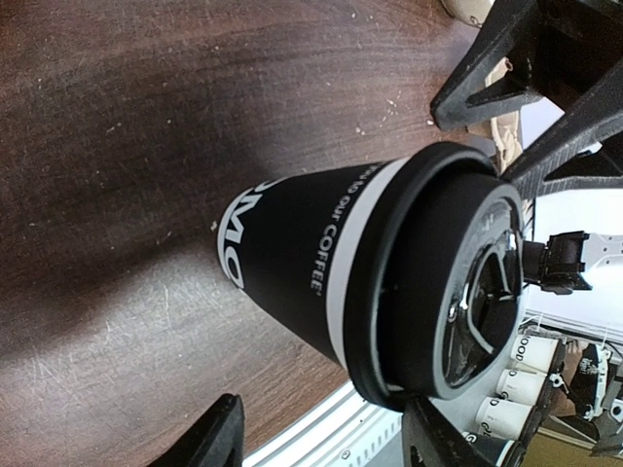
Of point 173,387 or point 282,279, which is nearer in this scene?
point 282,279

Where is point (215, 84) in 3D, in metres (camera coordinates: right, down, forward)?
(-0.053, -0.081, 0.147)

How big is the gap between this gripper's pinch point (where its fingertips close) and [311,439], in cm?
17.1

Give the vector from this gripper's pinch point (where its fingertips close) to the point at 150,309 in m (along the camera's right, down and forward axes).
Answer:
(-0.083, -0.021, 0.049)

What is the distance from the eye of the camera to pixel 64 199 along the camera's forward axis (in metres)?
0.109

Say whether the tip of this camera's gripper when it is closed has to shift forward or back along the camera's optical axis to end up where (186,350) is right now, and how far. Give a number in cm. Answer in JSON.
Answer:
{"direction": "forward", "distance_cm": 6.3}

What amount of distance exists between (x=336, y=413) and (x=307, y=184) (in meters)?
0.208

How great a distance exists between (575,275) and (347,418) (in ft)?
1.165

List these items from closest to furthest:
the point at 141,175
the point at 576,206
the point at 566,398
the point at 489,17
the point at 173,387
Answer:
the point at 489,17, the point at 141,175, the point at 173,387, the point at 576,206, the point at 566,398

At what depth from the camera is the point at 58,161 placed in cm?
10.5

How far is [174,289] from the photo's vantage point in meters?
0.149

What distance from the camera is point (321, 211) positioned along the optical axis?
9.5 centimetres

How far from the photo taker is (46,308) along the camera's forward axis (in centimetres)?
10.7

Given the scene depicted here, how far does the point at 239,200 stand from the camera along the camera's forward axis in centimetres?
15.4

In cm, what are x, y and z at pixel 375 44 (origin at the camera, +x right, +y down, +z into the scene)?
(4.2, -15.4, 22.0)

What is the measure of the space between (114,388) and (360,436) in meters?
0.228

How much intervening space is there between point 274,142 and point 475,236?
0.430ft

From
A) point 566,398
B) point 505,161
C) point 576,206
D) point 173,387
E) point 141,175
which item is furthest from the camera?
point 566,398

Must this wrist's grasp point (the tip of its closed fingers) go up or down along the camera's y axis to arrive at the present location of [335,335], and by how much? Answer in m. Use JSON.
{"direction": "up", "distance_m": 0.029}

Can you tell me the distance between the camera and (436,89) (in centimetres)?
28.4

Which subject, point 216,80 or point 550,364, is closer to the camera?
point 216,80

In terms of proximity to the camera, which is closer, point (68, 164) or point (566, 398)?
point (68, 164)

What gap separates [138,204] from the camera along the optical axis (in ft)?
0.435

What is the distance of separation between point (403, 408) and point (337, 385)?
6.64 inches

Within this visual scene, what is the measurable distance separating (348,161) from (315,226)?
13.4cm

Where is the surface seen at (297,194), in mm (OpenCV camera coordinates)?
(-8, -17, 113)

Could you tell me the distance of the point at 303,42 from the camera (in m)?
0.177
